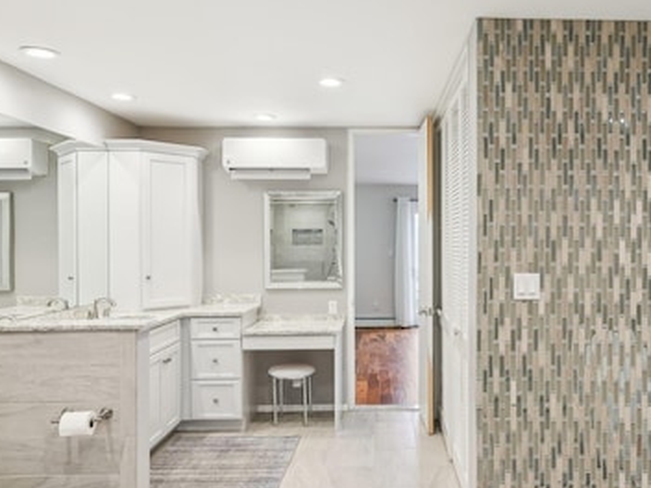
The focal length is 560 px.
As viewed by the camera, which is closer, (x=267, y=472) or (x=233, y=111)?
(x=267, y=472)

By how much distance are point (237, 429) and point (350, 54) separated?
2943 mm

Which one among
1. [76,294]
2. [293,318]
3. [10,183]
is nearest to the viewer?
[10,183]

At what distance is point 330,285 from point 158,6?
288 centimetres

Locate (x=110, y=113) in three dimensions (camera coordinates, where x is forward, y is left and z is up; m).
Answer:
(4.44, 1.57, 0.97)

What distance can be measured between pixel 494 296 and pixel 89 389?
178 cm

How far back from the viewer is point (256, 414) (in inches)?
189

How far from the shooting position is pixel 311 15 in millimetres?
2402

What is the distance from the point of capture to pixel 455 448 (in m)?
3.41

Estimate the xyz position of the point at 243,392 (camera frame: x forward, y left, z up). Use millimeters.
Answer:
(4423, 600, -1130)

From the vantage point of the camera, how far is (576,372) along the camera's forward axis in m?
2.37

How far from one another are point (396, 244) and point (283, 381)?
15.7 ft

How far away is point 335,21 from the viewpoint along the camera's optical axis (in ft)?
8.05

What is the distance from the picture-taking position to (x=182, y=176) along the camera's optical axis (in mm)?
4575

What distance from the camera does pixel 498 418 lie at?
2403 mm

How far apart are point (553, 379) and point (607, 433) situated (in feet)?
1.10

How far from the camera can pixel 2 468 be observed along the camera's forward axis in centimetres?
260

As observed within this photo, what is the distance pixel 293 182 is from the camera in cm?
485

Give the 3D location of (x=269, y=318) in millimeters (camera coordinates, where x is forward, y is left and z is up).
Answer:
(4863, 449, -629)

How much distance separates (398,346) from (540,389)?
5366 millimetres

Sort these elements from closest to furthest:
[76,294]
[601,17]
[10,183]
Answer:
[601,17] < [10,183] < [76,294]

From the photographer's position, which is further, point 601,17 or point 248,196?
point 248,196
